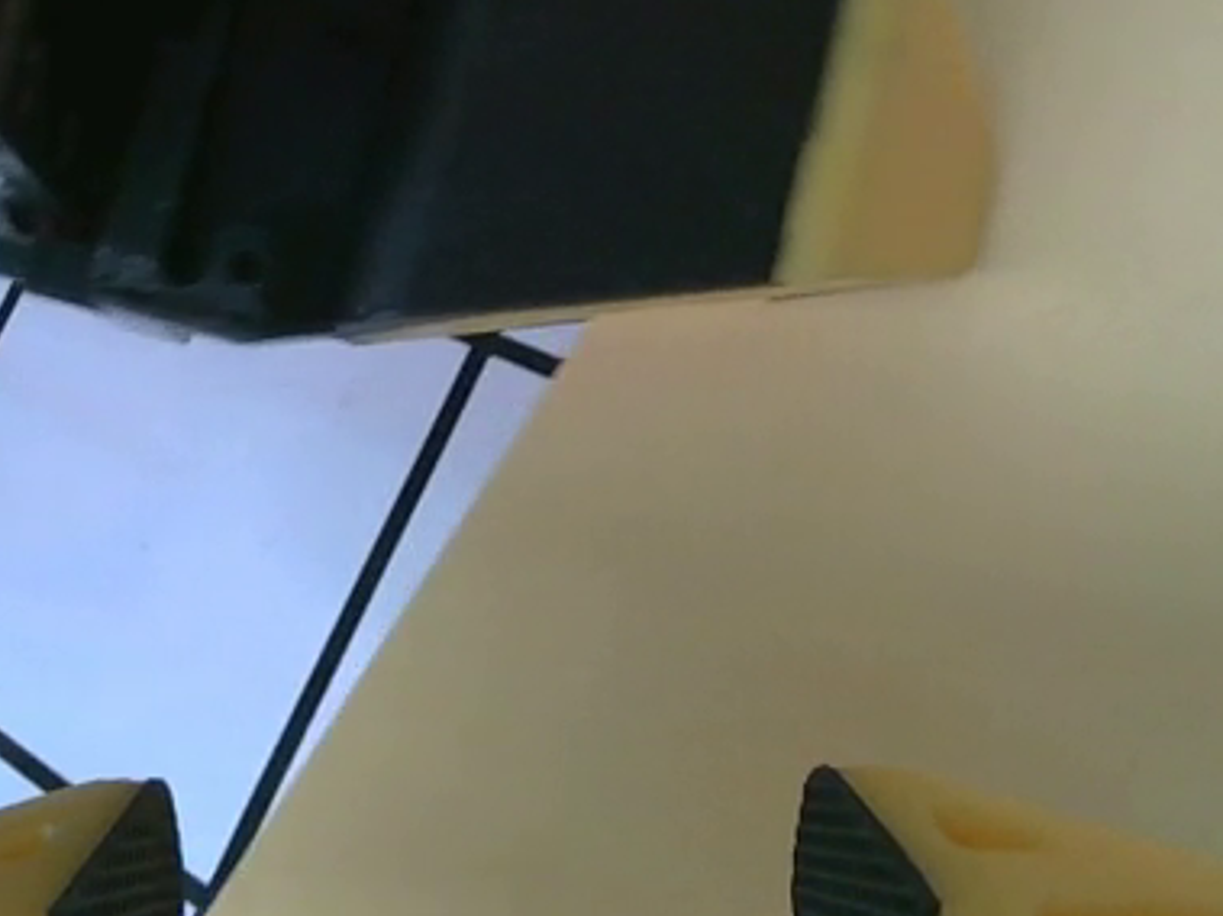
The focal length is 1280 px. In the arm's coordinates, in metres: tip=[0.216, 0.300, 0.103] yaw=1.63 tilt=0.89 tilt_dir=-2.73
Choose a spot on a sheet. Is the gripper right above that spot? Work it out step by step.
Sheet: at (885, 649)
Spot straight below the gripper: (635, 839)
Offset right in the picture ~ 0.026 m
Offset up in the picture ~ 0.017 m
Picture right, in the arm's axes = (cos(yaw), sin(yaw)) = (cos(1.63), sin(1.63)) = (-0.059, 0.998)
Picture up, in the arm's axes = (-sin(yaw), cos(yaw)) = (-0.998, -0.059)
Move = offset right * picture right + offset up * picture up = 0.026 * (-0.059, 0.998) + 0.017 * (-0.998, -0.059) = (-0.019, 0.025) m
Goal = tip + move = (0.216, 0.300) + (-0.019, 0.025) = (0.197, 0.325) m
Distance to move = sqrt((-0.019)**2 + 0.025**2) = 0.031 m
Lined up (within 0.02 m)? 0.031 >= 0.02, so no
